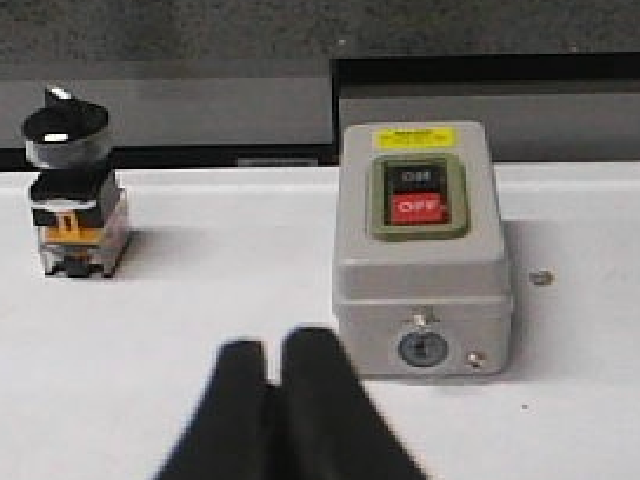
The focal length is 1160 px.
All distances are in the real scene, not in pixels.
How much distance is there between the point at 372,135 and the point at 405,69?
0.08 meters

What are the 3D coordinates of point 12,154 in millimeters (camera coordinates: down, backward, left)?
(-42, -558, 150)

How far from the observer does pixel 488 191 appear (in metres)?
0.41

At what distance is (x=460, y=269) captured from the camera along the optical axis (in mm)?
382

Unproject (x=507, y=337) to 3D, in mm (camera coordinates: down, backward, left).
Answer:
(32, -397, -62)

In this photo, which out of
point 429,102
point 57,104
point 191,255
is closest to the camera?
point 57,104

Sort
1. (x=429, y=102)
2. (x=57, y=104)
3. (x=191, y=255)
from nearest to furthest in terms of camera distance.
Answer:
1. (x=57, y=104)
2. (x=191, y=255)
3. (x=429, y=102)

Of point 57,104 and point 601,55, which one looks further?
point 601,55

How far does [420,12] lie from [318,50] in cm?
4.7

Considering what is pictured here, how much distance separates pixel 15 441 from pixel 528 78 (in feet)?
0.90

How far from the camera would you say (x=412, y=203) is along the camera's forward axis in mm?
404

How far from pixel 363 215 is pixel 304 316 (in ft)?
0.18

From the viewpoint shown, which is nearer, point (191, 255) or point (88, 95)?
point (191, 255)

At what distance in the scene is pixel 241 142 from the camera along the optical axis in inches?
21.60

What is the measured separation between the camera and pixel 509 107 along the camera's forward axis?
527mm

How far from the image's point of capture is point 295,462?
3.54 inches

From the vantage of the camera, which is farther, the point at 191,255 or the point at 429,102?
the point at 429,102

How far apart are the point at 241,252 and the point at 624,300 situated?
15.2 cm

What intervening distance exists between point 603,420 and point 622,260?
95mm

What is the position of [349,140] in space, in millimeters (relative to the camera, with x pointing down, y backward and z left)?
(-39, -455, -12)

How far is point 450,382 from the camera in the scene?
0.41 m

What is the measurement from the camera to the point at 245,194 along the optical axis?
0.52 metres

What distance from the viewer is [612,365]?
410mm
